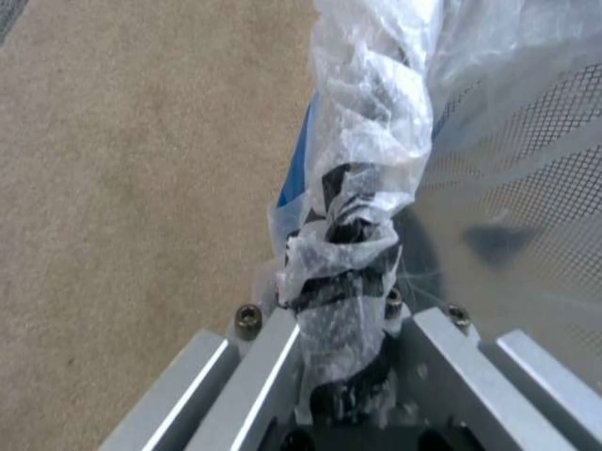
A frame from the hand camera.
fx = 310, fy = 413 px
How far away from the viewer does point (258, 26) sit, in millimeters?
494 mm.

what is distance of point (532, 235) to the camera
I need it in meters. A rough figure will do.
0.21 m.

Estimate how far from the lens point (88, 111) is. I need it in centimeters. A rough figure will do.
41 cm.

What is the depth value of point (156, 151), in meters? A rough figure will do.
0.41 m.

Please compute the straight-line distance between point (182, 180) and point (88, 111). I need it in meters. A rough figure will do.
0.14 m.

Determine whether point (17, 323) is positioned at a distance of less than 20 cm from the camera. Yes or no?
No.

